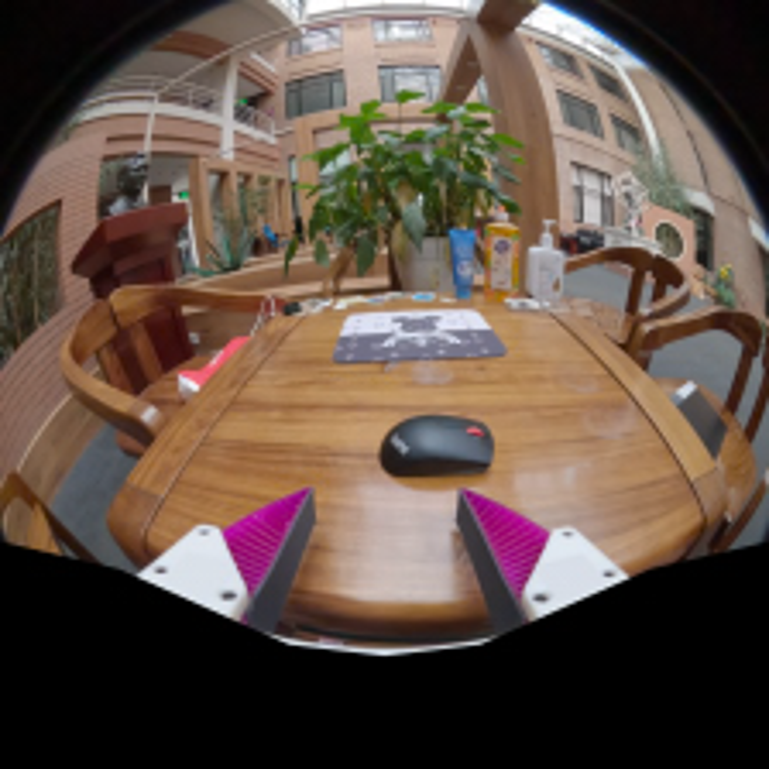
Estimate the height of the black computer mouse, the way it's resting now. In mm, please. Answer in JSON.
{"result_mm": 27}
